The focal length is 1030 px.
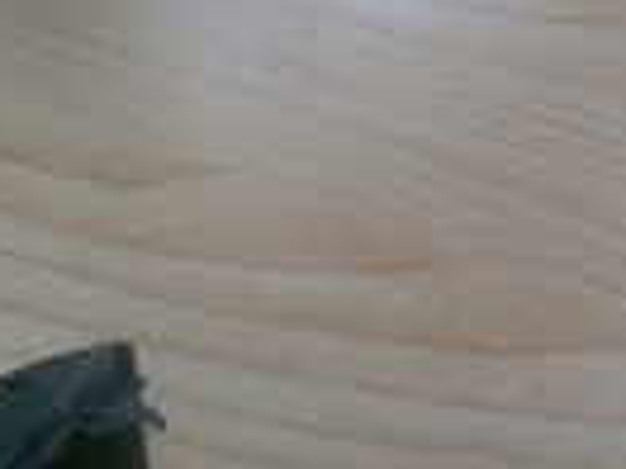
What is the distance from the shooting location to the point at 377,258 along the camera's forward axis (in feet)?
0.653

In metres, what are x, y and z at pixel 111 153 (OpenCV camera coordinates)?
(-0.040, -0.016, 0.228)

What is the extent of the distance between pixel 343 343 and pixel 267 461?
0.092ft

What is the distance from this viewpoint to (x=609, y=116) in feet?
0.770

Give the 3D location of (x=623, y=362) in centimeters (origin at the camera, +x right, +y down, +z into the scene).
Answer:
(5.4, 2.2, 17.4)

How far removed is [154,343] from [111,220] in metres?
0.035

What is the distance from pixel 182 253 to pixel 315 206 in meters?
0.028

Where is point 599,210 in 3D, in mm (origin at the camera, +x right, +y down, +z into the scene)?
(59, -5, 208)

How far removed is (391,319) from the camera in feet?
0.608

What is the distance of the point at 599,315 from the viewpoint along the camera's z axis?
0.184 metres

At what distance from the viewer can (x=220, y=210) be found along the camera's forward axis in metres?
0.212

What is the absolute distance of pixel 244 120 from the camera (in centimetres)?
23.6

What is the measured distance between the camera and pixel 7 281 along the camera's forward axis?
0.198m

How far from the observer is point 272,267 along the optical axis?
0.649 feet

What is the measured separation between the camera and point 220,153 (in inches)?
8.92
